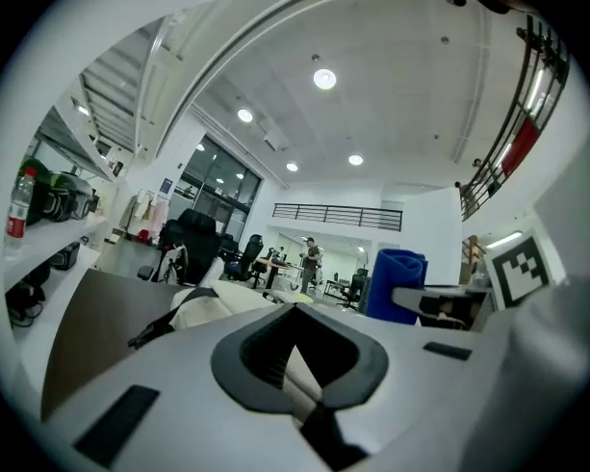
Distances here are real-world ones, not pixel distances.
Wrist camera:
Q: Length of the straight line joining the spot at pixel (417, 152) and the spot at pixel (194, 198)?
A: 845 cm.
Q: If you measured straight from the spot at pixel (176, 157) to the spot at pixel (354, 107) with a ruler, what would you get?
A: 599 cm.
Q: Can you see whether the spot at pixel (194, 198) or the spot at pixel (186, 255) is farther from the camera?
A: The spot at pixel (194, 198).
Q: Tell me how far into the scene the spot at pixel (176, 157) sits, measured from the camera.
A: 361 cm.
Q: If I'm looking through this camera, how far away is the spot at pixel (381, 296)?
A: 16 cm.
